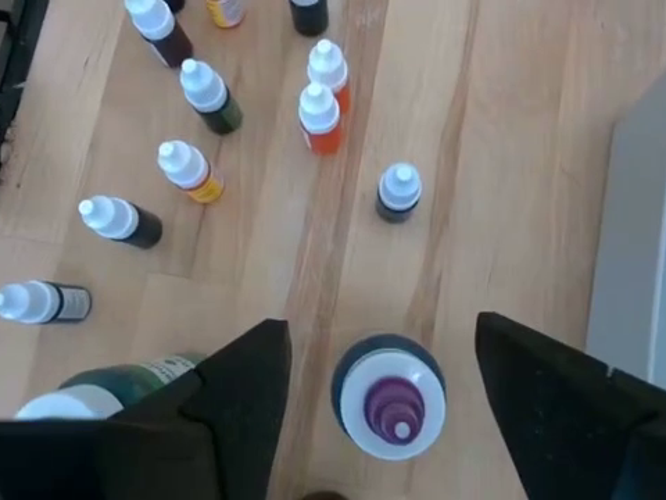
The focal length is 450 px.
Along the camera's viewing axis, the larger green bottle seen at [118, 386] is 135 mm out.
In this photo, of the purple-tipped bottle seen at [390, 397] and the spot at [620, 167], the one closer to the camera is the purple-tipped bottle seen at [390, 397].
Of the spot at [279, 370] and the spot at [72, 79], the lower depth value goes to the spot at [279, 370].
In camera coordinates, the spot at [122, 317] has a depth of 220 mm.
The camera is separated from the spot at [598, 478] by 64 mm.
